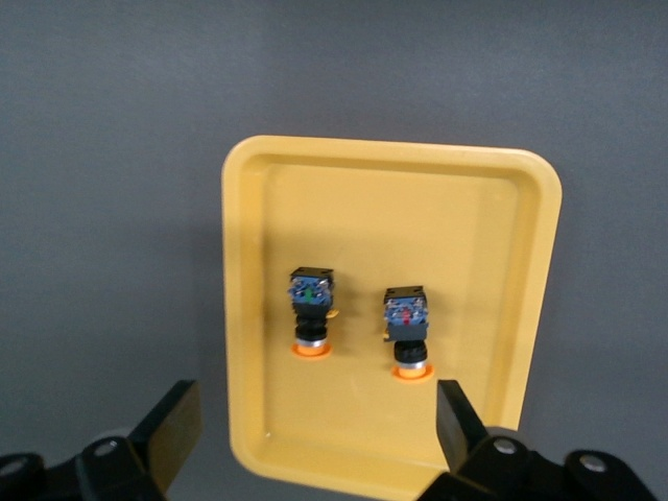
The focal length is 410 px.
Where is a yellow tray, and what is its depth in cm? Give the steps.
Pixel: (451, 219)
Endpoints: (225, 311), (536, 329)
Size in pixels = sqrt((536 - 225)**2 + (329 - 311)**2) = 312 px
True size ~ 26.6 cm
Distance from the camera = focal length * true size / size in pixels = 410 * 26.6 / 312 = 35.0 cm
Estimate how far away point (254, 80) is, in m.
0.346
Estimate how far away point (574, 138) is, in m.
0.310
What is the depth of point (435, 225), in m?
0.344
